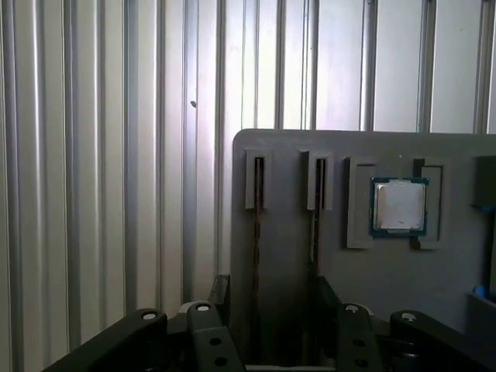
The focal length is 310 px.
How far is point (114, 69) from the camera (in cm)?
20.2
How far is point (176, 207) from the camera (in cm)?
20.7
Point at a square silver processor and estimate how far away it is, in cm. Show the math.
Location: (400, 198)
Opposite edges: (398, 232), (400, 180)
Span in the image = sqrt((400 - 398)**2 + (232 - 180)**2) = 52 px
Physical span ~ 3.3 cm
Distance from the camera = focal length * physical span / span in the image = 310 * 3.3 / 52 = 19.7 cm
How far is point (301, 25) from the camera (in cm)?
20.2
